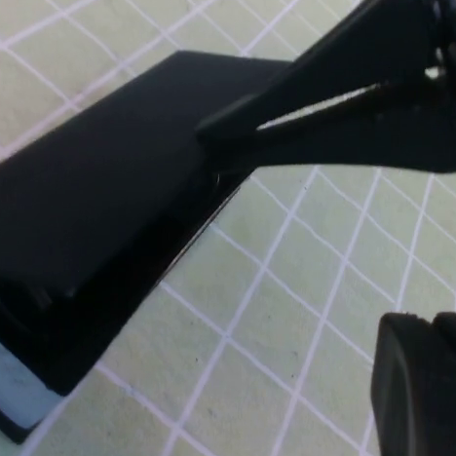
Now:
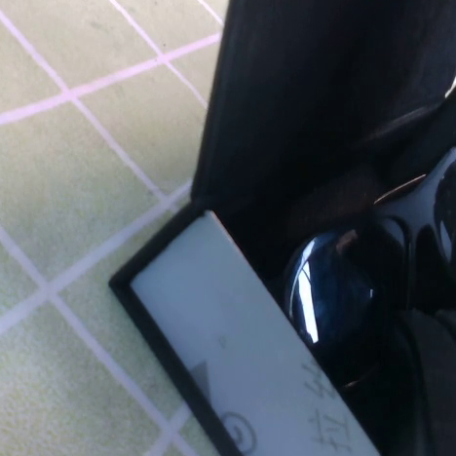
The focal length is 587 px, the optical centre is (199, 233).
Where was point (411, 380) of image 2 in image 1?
on the gripper
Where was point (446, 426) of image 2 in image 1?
on the gripper
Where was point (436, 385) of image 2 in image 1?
on the gripper
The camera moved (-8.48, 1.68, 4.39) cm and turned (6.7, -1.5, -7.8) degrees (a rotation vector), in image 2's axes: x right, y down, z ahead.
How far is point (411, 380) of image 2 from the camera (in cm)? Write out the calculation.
Match in image 1: it moves with the camera, so can't triangulate
Depth: about 8.9 cm
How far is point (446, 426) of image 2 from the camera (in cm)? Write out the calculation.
Match in image 1: it moves with the camera, so can't triangulate
Depth: about 7.4 cm
